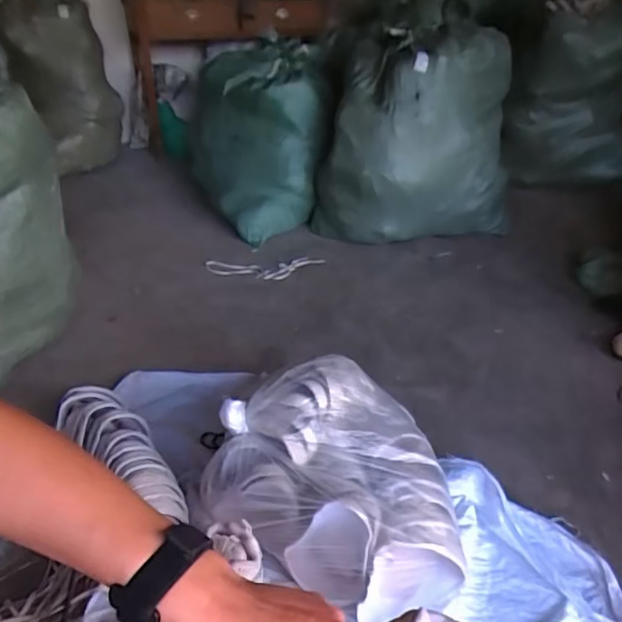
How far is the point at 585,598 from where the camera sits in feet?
2.99

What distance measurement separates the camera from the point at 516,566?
3.137 feet

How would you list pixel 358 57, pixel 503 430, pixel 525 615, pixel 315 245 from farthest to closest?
pixel 315 245, pixel 358 57, pixel 503 430, pixel 525 615

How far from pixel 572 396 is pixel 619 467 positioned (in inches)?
7.93

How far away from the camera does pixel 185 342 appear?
1.52m

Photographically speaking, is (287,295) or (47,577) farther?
(287,295)

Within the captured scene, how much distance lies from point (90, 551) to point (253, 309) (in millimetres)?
1266

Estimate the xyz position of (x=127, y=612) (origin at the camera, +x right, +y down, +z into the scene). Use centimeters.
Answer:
(-10.9, 17.9, 32.0)

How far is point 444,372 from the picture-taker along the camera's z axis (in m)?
1.39

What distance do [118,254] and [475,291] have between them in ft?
3.87

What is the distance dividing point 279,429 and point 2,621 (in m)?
0.52

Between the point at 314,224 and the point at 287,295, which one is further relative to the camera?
the point at 314,224

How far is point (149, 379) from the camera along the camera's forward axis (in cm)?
131.0

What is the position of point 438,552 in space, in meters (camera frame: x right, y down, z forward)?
(0.196, 0.371, 0.830)

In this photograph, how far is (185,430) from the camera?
123.0cm

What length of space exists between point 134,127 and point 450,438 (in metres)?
1.79

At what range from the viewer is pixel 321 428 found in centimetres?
92.1

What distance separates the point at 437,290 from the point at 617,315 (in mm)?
499

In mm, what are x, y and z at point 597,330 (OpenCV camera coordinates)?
(774, 53, 1463)

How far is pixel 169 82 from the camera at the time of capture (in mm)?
2052

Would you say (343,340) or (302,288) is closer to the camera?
(343,340)

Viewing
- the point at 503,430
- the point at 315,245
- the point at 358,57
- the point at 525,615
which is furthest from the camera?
the point at 315,245

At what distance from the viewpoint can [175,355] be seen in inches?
59.24
